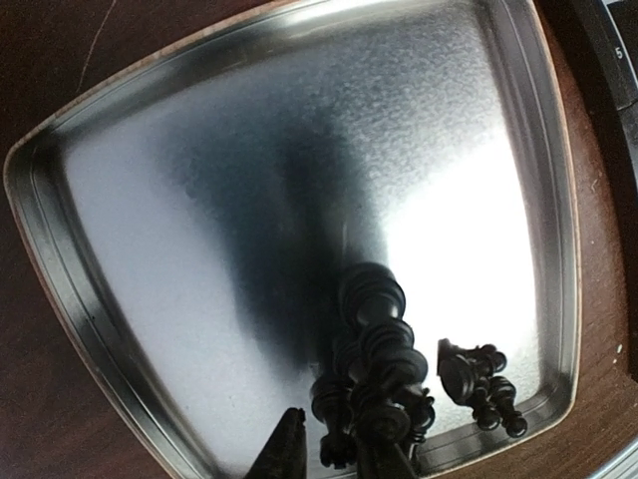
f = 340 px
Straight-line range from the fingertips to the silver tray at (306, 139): 8.3 cm.
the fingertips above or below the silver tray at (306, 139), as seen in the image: Below.
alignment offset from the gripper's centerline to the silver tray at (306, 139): Left: 0.7 cm and up: 7.7 cm.
